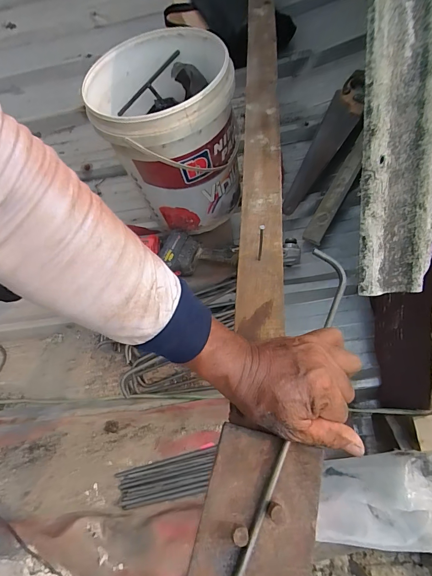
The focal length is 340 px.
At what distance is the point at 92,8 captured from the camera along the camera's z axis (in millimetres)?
1366

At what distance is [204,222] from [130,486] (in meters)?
0.66

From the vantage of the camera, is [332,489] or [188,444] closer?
[332,489]

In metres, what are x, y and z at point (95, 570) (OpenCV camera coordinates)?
(-0.239, 0.558, 0.663)

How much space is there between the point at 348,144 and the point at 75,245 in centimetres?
92.7

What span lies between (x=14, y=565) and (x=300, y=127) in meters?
1.30

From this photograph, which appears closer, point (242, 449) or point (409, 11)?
point (242, 449)

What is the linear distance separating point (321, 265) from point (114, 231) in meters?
0.71

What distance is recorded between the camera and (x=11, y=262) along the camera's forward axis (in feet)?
0.73

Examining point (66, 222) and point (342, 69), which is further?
point (342, 69)

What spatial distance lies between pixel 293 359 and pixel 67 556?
0.71 meters

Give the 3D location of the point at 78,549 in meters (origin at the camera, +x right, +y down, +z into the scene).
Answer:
(-0.281, 0.534, 0.684)

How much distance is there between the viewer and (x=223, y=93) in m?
0.66

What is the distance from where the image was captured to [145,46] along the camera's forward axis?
76.2cm

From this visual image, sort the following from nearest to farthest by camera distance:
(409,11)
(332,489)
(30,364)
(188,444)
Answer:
1. (409,11)
2. (332,489)
3. (188,444)
4. (30,364)

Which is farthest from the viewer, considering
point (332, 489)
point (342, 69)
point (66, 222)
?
point (342, 69)

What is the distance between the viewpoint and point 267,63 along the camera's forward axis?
2.185 ft

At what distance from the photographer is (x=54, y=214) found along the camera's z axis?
0.22 meters

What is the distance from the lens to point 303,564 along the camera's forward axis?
280mm

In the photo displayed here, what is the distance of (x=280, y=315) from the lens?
403 mm

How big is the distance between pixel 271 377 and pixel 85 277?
18.1 centimetres

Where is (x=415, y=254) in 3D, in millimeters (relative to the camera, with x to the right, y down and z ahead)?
(283, -48, 477)

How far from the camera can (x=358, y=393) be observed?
763 millimetres
